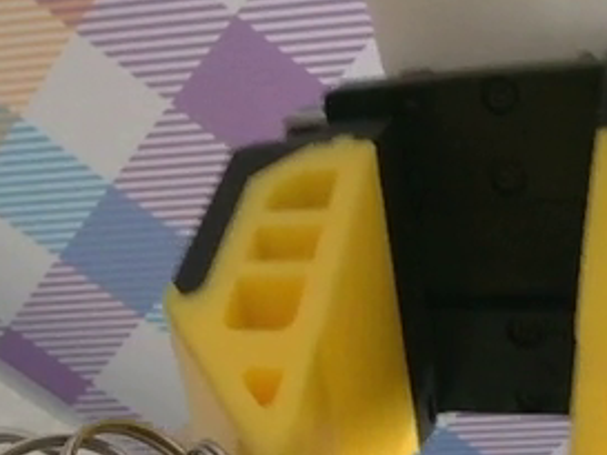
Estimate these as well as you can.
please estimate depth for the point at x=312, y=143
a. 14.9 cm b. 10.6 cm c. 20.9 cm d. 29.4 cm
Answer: a
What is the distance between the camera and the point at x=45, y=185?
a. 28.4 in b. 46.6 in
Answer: a
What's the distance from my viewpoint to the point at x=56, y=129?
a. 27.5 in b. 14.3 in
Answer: a
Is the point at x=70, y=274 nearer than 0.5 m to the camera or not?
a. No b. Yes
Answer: a
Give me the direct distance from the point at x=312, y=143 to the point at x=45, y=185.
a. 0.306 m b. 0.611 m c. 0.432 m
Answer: b
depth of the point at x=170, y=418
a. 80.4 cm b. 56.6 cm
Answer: a
